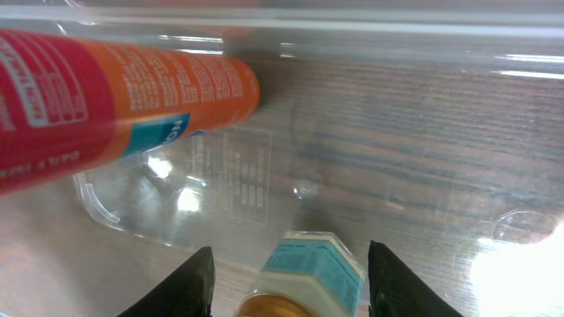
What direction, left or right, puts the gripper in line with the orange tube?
left

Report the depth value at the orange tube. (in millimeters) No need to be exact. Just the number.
53

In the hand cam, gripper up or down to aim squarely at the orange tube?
up

